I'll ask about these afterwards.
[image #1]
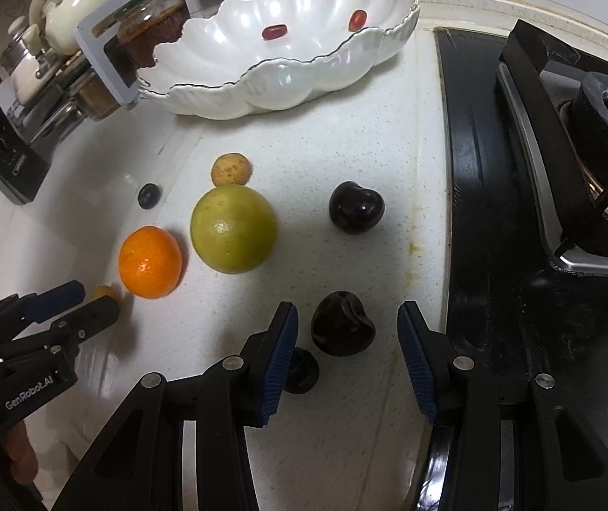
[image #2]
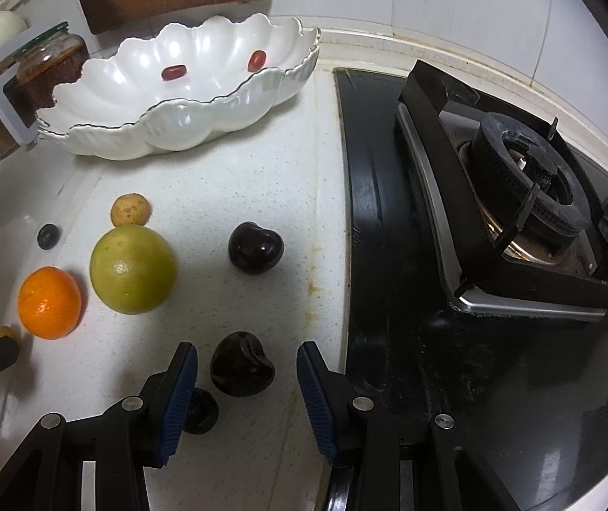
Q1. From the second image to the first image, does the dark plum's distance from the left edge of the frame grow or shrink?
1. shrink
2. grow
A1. 2.

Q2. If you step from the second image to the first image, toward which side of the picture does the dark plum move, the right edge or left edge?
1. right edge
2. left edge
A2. 1.

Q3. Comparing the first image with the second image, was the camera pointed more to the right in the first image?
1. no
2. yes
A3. 1.

